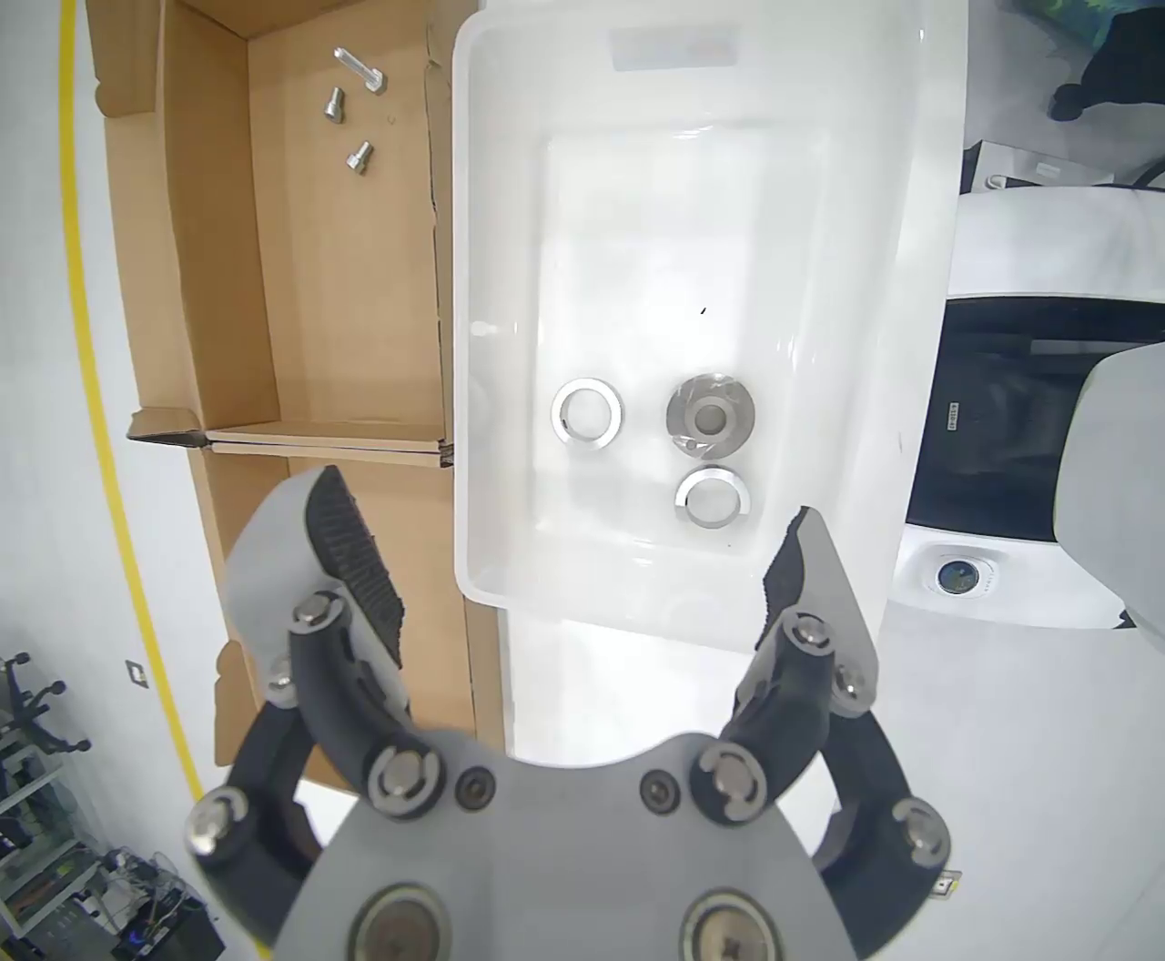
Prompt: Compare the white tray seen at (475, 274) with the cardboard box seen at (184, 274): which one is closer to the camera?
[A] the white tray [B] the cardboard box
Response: [A] the white tray

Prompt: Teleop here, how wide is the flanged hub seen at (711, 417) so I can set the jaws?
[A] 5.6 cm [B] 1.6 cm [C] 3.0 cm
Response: [A] 5.6 cm

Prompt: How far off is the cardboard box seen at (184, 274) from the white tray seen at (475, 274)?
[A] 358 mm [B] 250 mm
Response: [B] 250 mm

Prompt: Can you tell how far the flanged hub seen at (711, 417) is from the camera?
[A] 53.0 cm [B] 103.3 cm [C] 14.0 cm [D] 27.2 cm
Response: [D] 27.2 cm

